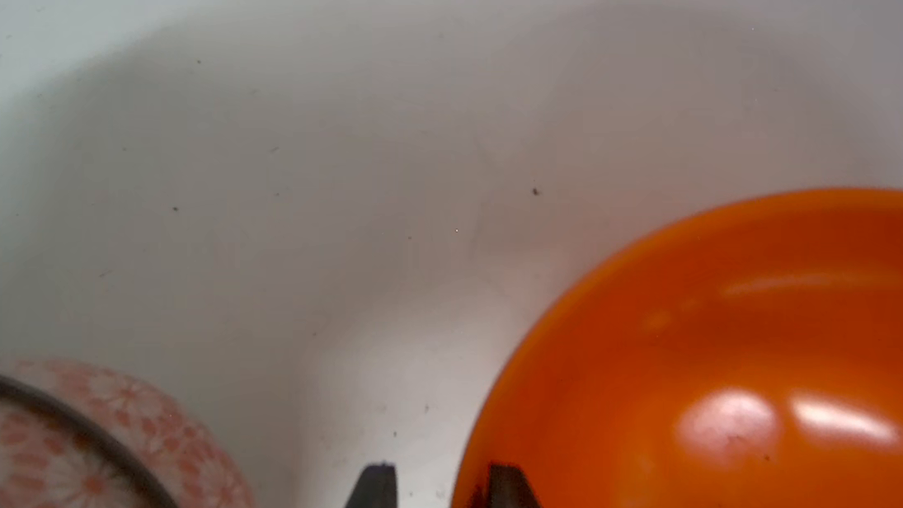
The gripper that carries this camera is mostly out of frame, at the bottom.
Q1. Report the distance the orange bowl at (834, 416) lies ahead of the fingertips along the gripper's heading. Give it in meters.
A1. That'd be 0.012 m.

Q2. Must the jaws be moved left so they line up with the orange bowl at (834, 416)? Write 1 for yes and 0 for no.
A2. 0

